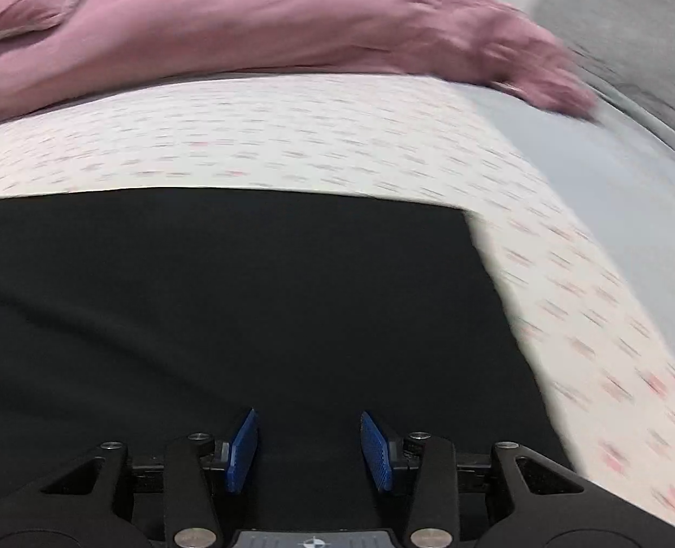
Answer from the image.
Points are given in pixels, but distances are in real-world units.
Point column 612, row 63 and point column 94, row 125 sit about 118 cm from each other.
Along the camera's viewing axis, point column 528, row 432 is 15 cm out.
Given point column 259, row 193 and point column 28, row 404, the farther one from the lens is point column 259, row 193.
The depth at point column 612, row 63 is 78 cm.
